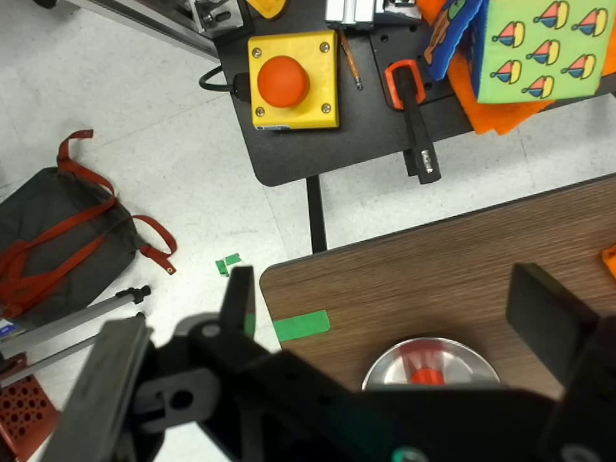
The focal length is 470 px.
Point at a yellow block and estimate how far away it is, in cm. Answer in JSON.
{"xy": [298, 45], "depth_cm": 46.1}
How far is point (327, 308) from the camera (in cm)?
49.8
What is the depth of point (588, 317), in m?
0.125
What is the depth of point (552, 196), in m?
0.436
